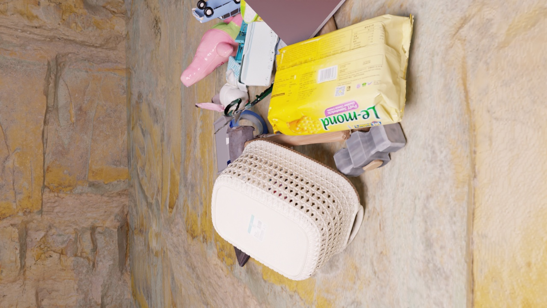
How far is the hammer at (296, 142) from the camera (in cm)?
73.5
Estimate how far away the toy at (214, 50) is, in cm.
104.7
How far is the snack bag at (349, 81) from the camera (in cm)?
60.4
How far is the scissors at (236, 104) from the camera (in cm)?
91.2
